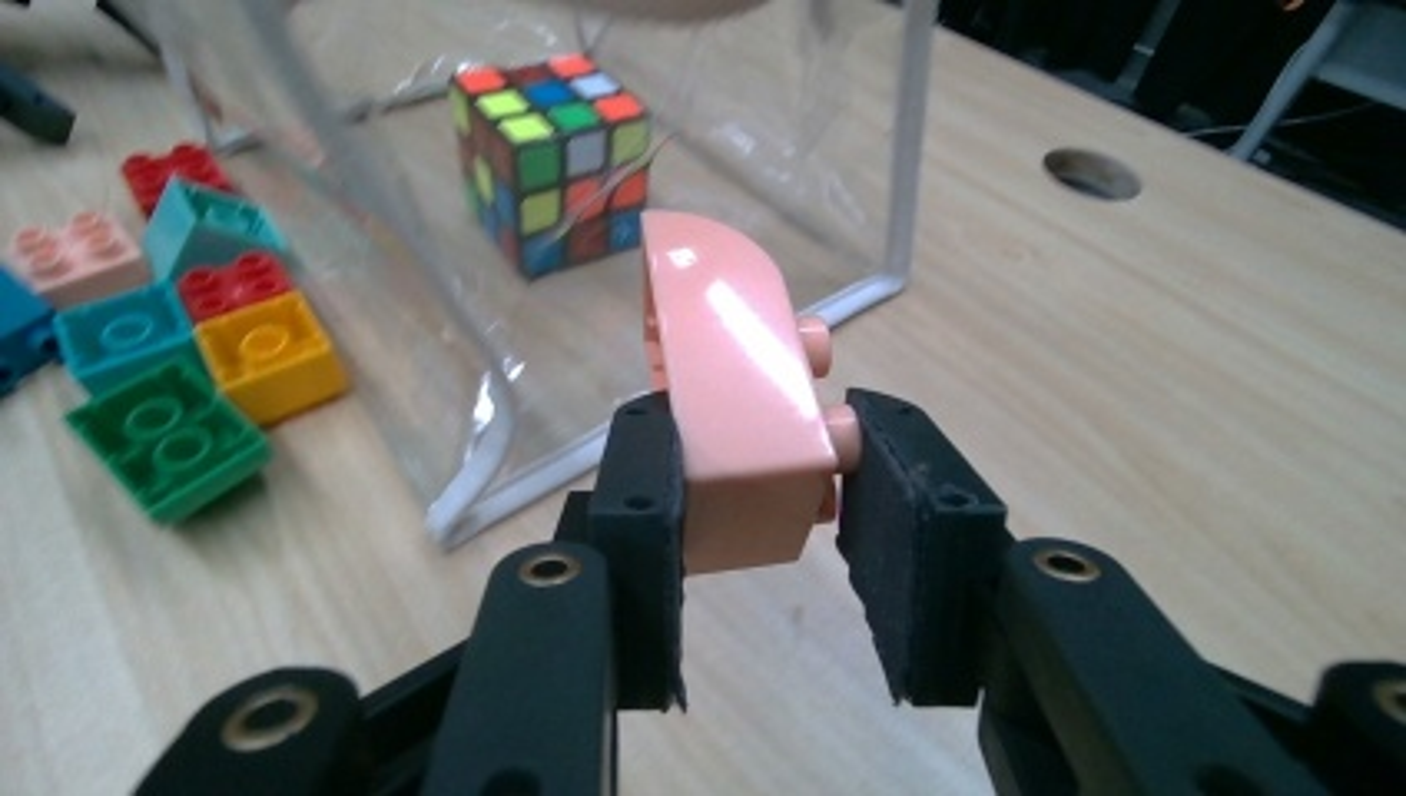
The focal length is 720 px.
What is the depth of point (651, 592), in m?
0.07
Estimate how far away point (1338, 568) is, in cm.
22.2
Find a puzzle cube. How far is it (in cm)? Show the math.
Pixel: (548, 121)
Edge pixels: (542, 63), (573, 263)
Apparent size = sqrt((573 - 542)**2 + (263 - 63)**2) = 202 px
Actual size ~ 7.6 cm
Depth = focal length * actual size / apparent size = 720 * 7.6 / 202 = 27.1 cm
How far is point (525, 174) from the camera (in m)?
0.25
